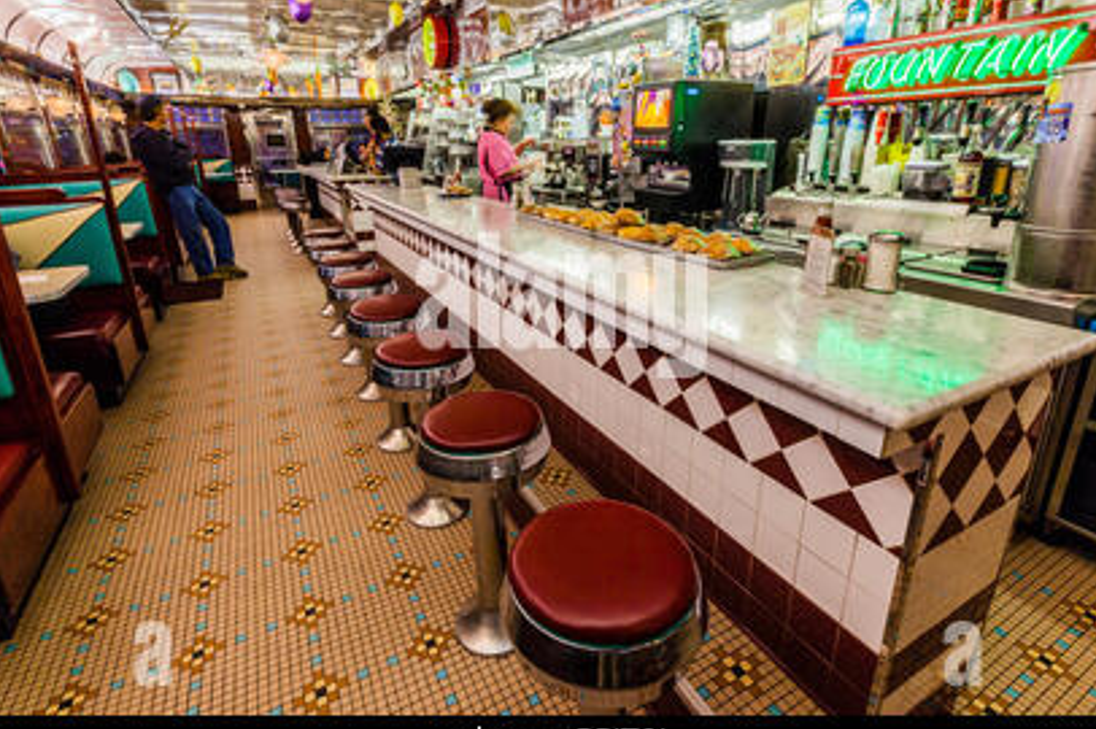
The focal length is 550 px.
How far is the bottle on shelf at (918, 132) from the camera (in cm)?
283.7
